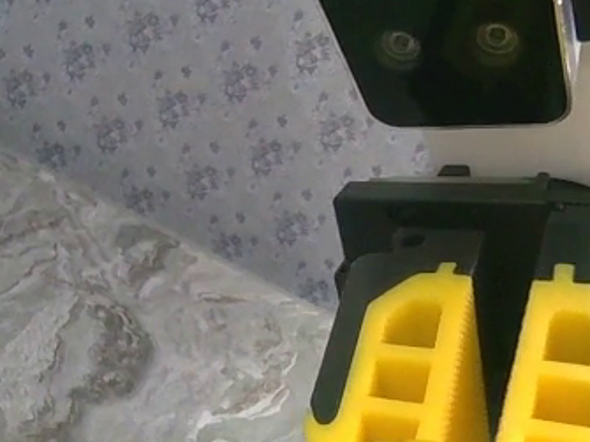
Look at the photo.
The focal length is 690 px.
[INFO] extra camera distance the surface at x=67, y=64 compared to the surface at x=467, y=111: 669 millimetres.
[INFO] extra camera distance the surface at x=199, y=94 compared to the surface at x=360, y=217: 614 millimetres.
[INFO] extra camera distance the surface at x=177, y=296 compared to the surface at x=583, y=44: 557 millimetres.
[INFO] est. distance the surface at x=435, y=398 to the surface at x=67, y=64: 768 millimetres.
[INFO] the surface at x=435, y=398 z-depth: 116 millimetres.
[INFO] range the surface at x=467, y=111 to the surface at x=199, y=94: 663 millimetres.
